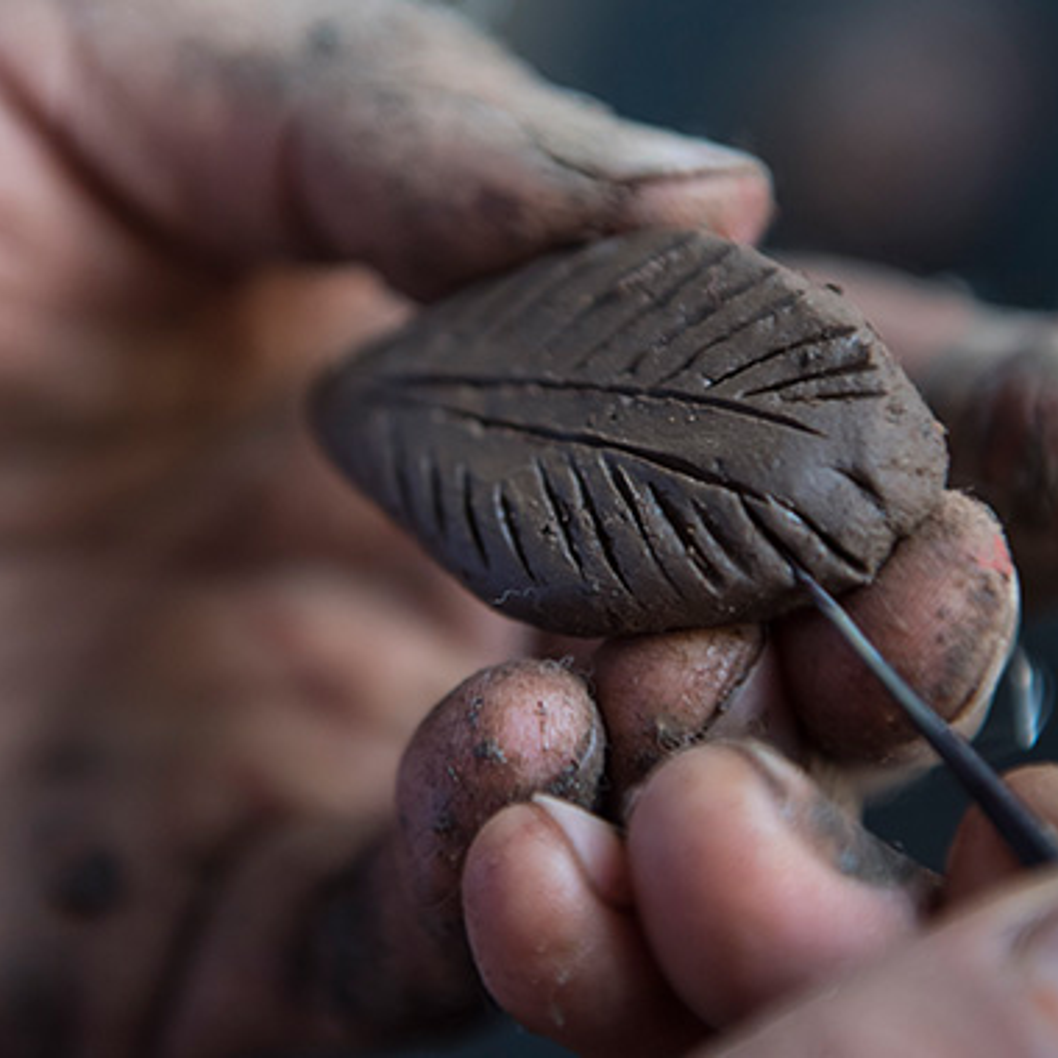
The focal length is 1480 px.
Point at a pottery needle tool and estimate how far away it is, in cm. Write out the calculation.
Position in the image: (948, 744)
Edges: (794, 569), (1051, 861)
Span in the image = sqrt((1051 - 794)^2 + (861 - 569)^2) = 389 px
Actual span ≈ 3.0 cm
Distance from the camera = focal length * actual span / span in the image = 1480 * 3.0 / 389 = 11.4 cm
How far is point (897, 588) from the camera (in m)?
0.126
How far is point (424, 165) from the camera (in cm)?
15.6
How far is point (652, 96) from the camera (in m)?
0.150
